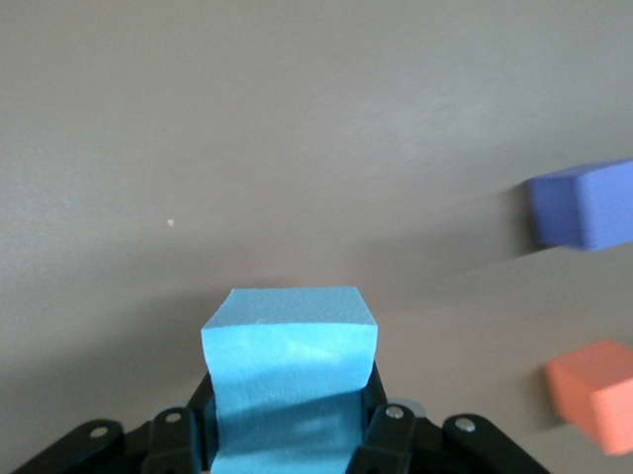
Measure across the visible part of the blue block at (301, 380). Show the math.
Actual size ~ 5.3 cm
Opposite edges: (212, 380), (367, 380)
Apparent size = 367 - 212 = 155 px
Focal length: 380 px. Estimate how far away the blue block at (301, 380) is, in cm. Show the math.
Depth = focal length * actual size / apparent size = 380 * 5.3 / 155 = 13.0 cm
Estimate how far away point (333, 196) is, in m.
0.322
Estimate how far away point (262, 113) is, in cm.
30.8
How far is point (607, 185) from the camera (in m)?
0.279
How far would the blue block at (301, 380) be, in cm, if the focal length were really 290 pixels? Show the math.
Depth = focal length * actual size / apparent size = 290 * 5.3 / 155 = 9.9 cm
